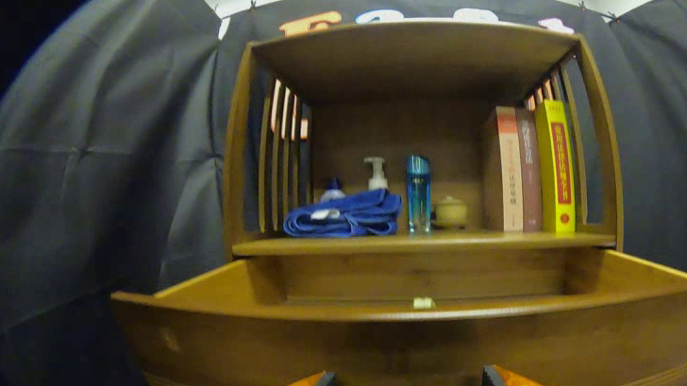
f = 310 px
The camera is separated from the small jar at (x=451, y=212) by 62 cm.
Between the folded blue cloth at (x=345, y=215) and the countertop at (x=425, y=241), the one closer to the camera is the countertop.
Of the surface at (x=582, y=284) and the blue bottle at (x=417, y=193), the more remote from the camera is the blue bottle at (x=417, y=193).
